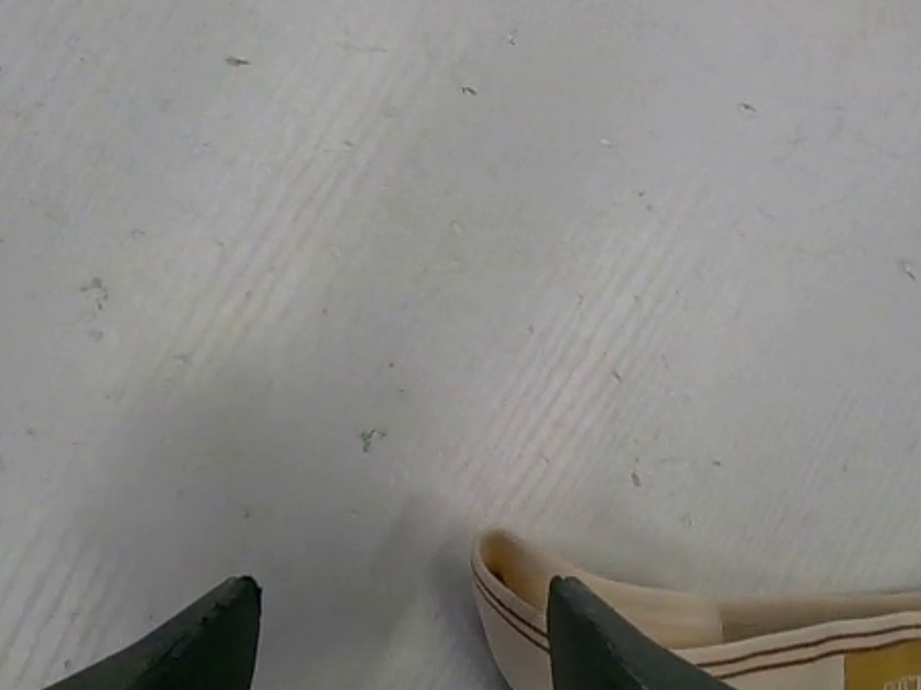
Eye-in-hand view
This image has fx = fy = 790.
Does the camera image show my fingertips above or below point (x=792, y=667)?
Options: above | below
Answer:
above
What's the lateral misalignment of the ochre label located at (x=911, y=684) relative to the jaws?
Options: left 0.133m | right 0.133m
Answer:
right 0.133m
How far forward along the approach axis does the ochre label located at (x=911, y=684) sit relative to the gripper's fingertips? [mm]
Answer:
14mm
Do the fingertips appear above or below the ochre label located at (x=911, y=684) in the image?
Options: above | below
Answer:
above
